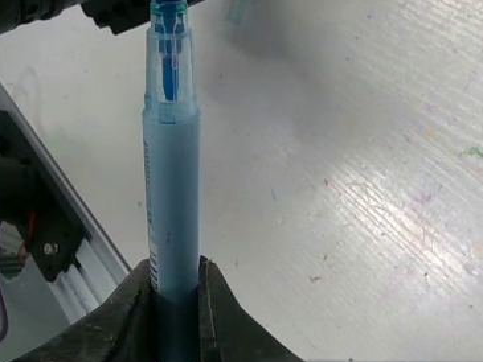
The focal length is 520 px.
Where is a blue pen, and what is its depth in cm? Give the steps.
Location: (170, 114)
Edge pixels: (146, 179), (197, 179)
Size in the image = 197 - 146 = 51 px
Physical size ≈ 1.0 cm
Depth = focal length * physical size / size in the image = 520 * 1.0 / 51 = 10.2 cm
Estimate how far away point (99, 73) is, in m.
0.448
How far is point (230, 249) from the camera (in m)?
0.344
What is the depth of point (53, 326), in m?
0.490
